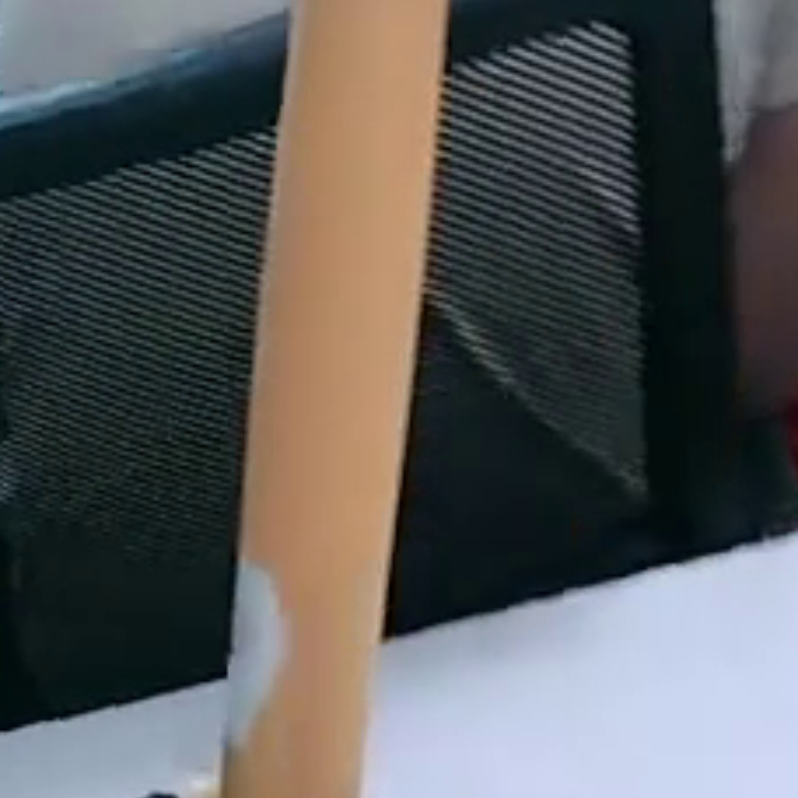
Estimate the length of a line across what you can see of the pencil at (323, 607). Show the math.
True size ~ 1.2 cm
Edges: (240, 598), (382, 615)
Apparent size = sqrt((382 - 240)**2 + (615 - 598)**2) = 143 px
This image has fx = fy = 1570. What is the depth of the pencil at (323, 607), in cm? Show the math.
Distance = focal length * true size / apparent size = 1570 * 1.2 / 143 = 13.2 cm
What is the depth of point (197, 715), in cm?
50.6
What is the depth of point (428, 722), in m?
0.471
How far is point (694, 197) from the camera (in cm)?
58.3
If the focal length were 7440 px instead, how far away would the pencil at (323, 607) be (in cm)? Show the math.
Distance = focal length * true size / apparent size = 7440 * 1.2 / 143 = 62.4 cm
